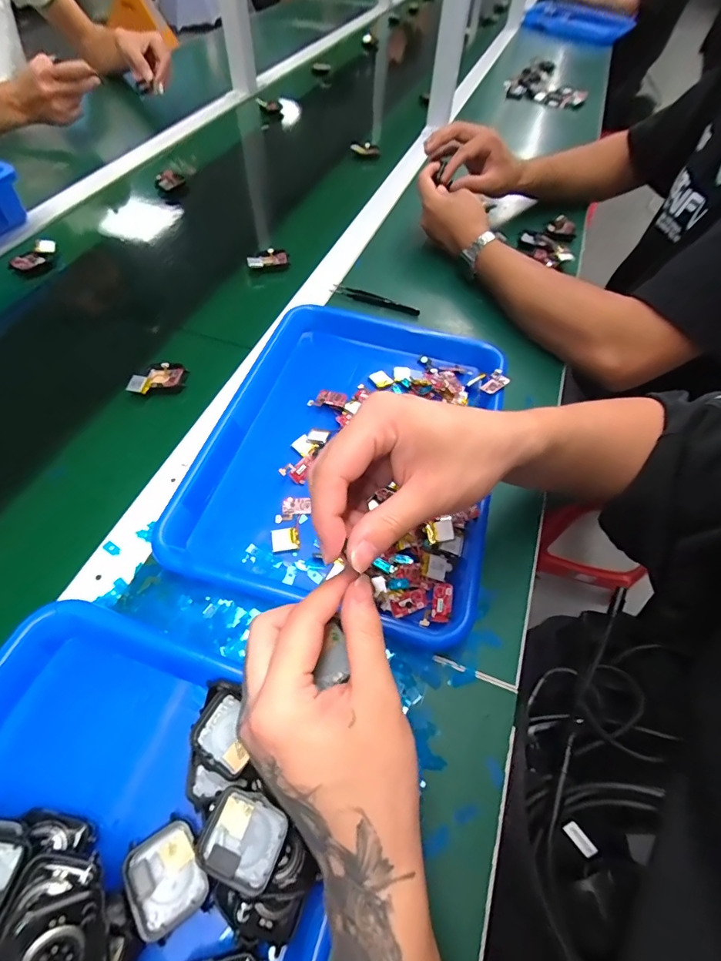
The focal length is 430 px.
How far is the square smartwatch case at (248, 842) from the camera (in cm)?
23.3
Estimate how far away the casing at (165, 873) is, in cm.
23.7
